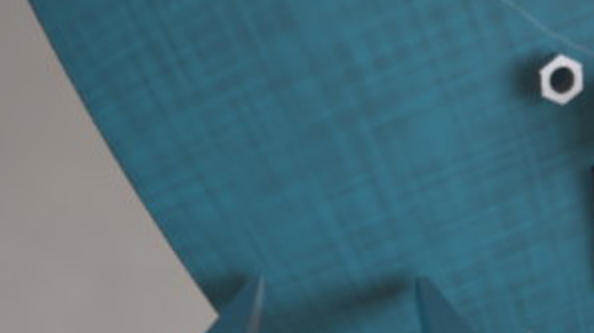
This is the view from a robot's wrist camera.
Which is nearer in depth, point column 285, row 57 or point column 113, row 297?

point column 285, row 57

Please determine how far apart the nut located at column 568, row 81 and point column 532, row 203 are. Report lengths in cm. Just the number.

4.3

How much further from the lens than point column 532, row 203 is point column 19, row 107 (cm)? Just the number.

84.2

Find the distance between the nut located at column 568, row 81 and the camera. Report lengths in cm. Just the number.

13.7

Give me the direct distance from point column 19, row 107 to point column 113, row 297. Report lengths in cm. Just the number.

50.0

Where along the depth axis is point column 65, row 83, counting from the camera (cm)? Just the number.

97.1

